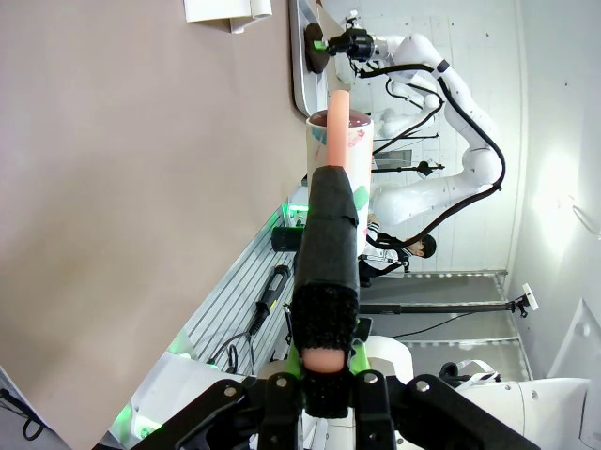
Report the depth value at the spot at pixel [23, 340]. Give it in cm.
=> around 16.9 centimeters
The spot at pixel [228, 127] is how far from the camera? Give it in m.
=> around 0.471 meters
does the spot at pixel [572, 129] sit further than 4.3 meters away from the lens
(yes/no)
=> no
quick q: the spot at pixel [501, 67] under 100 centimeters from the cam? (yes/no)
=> no
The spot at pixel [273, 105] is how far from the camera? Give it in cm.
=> around 64.4 centimeters
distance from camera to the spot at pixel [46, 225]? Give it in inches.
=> around 7.8 inches
